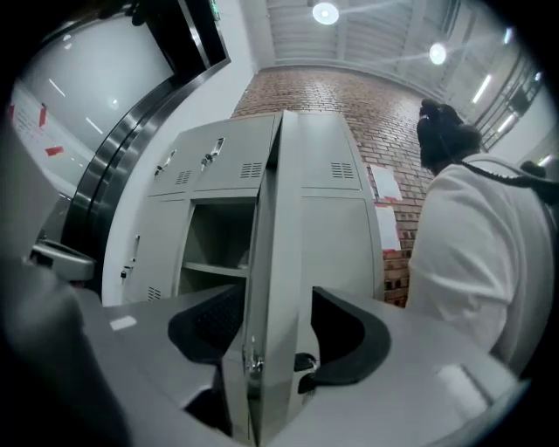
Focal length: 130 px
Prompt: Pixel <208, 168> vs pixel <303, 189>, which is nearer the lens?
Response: pixel <303, 189>

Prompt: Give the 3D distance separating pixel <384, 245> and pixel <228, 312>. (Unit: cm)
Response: 93.8 centimeters

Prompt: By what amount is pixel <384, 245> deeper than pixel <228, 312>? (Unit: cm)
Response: 62.7 centimeters

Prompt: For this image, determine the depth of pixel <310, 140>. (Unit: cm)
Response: 43.6 centimeters

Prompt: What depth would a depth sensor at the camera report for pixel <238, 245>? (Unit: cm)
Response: 57.8 centimeters

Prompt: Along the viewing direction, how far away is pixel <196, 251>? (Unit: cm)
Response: 42.3 centimeters

